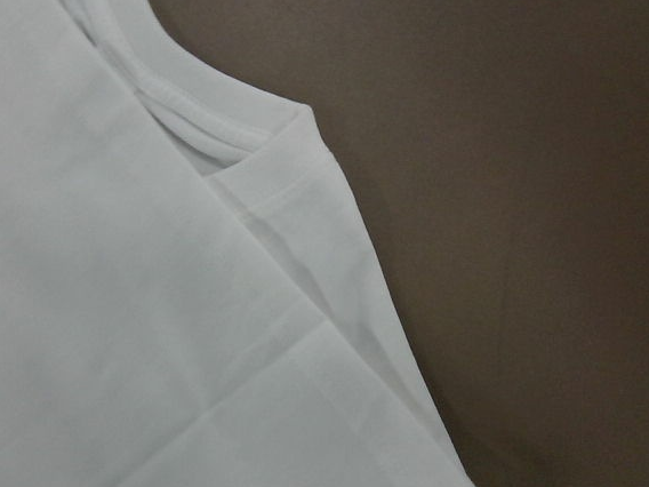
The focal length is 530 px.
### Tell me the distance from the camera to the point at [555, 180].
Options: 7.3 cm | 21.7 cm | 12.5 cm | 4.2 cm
21.7 cm

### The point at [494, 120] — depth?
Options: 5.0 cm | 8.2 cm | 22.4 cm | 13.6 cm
22.4 cm

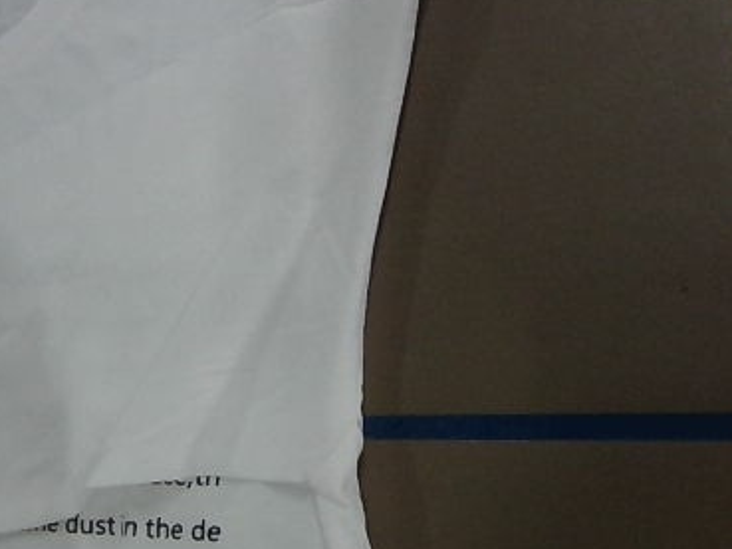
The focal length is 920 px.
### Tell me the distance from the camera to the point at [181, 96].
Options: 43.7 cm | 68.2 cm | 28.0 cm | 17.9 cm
43.7 cm

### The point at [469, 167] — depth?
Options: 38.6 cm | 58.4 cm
38.6 cm

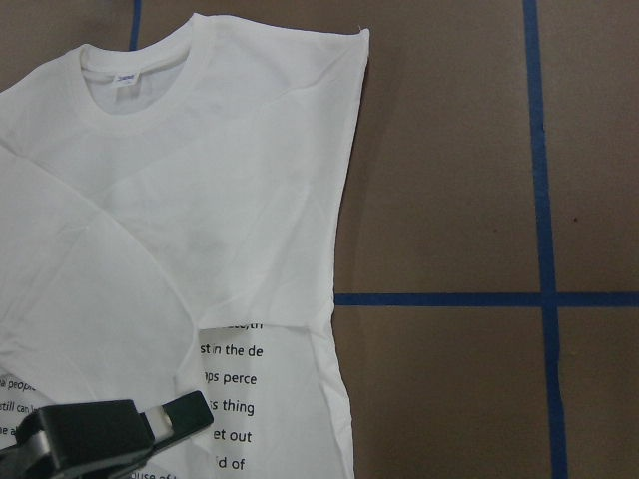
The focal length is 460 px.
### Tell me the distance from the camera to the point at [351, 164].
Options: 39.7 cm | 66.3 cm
39.7 cm

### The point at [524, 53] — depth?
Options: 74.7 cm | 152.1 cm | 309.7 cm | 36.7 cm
36.7 cm

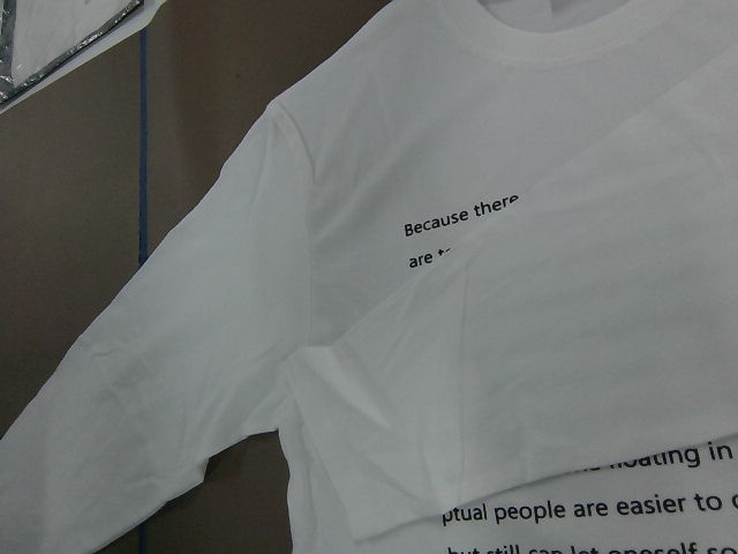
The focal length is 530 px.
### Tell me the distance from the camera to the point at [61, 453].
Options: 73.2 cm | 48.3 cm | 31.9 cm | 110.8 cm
48.3 cm

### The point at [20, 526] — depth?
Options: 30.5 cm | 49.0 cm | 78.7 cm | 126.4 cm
49.0 cm

